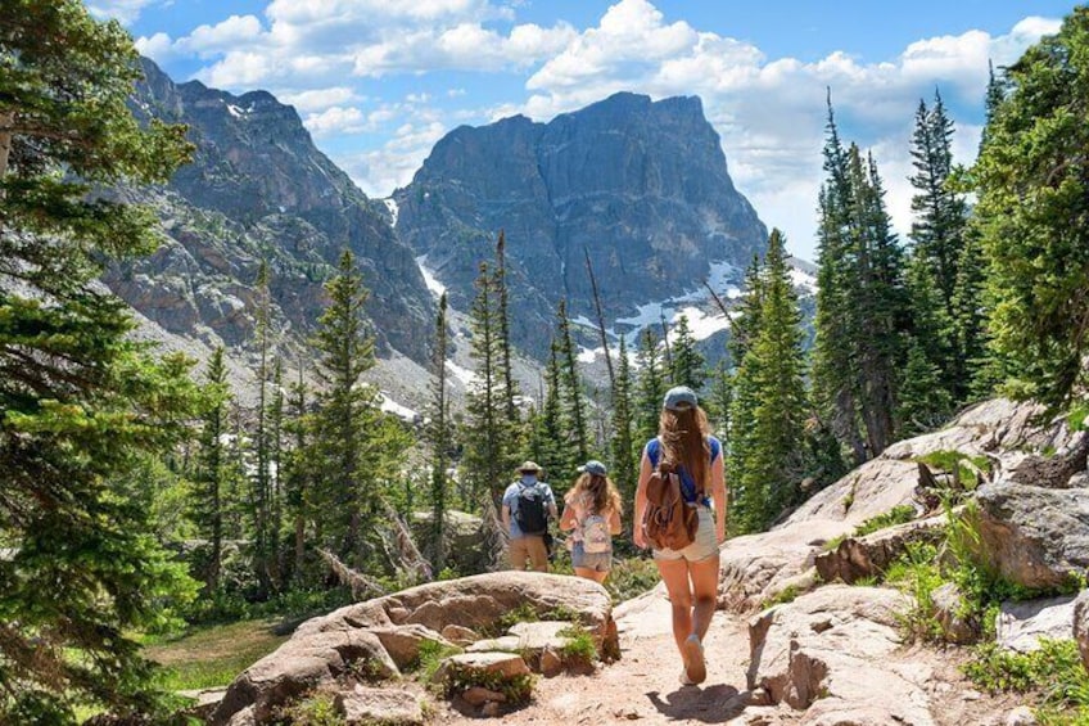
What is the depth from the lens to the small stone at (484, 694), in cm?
640.2
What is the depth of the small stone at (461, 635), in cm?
749.6
